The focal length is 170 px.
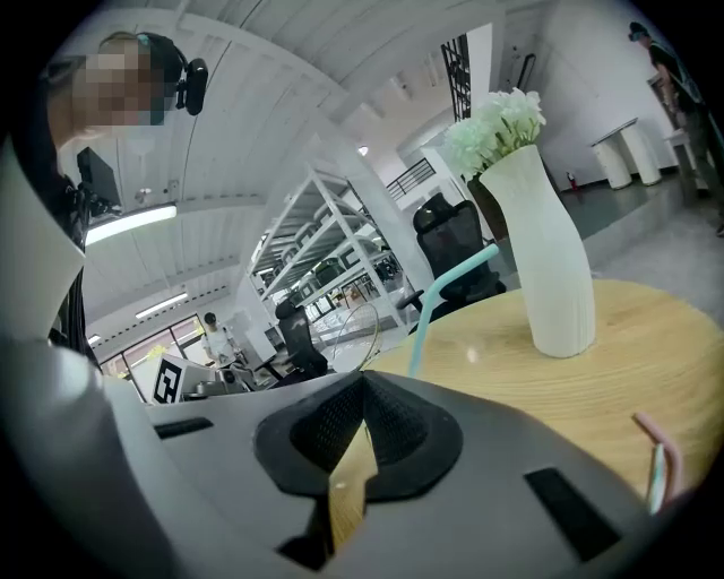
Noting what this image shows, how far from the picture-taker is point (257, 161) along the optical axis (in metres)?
1.636

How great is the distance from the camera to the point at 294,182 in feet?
7.072

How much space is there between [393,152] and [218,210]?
22.335 feet

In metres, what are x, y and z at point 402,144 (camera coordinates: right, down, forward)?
(1.524, -5.777, 5.512)

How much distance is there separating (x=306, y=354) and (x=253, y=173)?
92.62 inches

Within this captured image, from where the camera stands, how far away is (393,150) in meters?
5.817

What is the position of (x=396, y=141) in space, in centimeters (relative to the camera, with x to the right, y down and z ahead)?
(129.3, -584.1, 547.2)

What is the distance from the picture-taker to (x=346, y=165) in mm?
1503

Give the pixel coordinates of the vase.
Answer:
(550, 249)

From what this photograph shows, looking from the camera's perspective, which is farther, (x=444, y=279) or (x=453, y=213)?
(x=453, y=213)

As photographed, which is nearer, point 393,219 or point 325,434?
point 325,434

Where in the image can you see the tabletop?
(645, 340)

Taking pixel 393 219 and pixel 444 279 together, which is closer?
pixel 444 279

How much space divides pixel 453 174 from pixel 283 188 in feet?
9.310

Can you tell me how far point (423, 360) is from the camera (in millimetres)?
315

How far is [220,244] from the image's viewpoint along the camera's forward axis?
262.9cm

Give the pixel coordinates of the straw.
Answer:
(429, 300)

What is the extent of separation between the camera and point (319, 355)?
1.465 meters

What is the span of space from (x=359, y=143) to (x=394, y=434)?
708.3cm

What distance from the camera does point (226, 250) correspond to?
294.5 centimetres
